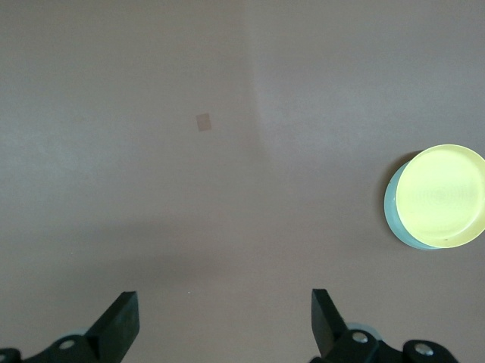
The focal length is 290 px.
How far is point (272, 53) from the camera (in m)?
0.526
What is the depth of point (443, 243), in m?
0.524
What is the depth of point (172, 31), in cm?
52.0
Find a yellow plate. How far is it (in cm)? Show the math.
Position in the image: (440, 193)
Opposite edges: (440, 145), (440, 247)
Size in pixels = 247 - 145 = 102 px
Physical size ≈ 18.3 cm
Distance from the camera = focal length × physical size / size in pixels = 290 × 18.3 / 102 = 52.0 cm
